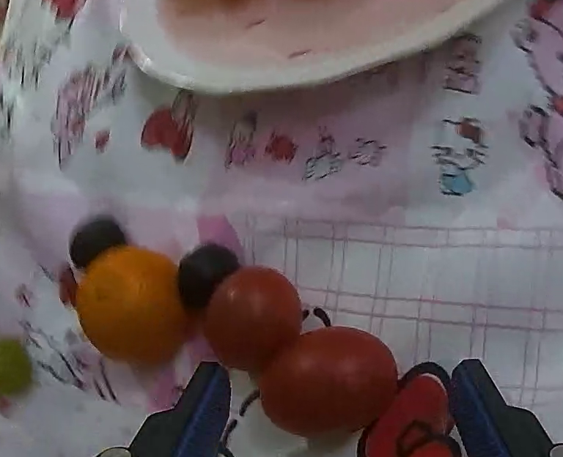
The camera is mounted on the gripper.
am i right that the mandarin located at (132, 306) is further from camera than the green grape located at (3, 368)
No
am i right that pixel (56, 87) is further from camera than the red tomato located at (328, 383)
Yes
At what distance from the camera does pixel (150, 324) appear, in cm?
Estimated at 14.6cm.
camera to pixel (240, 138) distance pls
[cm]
Close to 17.1cm.
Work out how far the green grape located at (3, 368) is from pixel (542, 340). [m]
I get 0.212m.
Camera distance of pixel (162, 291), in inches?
It's roughly 5.9in from the lens.
